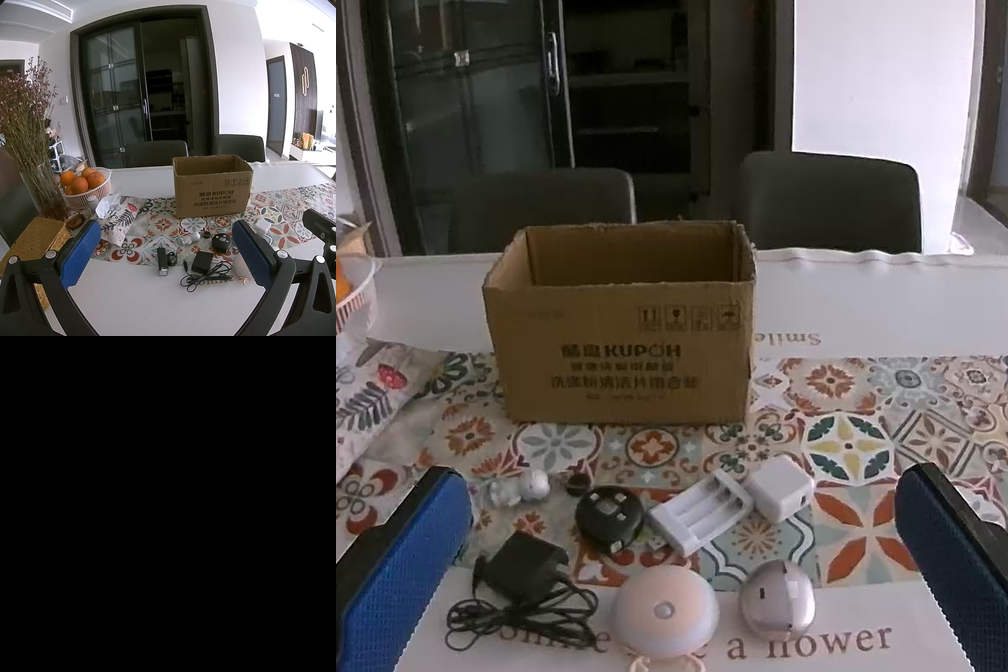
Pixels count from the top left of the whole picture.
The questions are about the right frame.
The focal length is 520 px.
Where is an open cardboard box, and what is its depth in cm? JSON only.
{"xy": [620, 331], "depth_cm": 43.3}
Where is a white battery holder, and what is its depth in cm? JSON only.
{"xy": [703, 509], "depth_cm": 39.8}
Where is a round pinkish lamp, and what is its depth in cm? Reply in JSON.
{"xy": [667, 613], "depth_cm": 29.4}
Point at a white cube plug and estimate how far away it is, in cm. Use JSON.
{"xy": [780, 488], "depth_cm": 38.7}
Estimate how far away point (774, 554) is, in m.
0.364
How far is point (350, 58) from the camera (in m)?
1.400
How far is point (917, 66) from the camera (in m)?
1.361
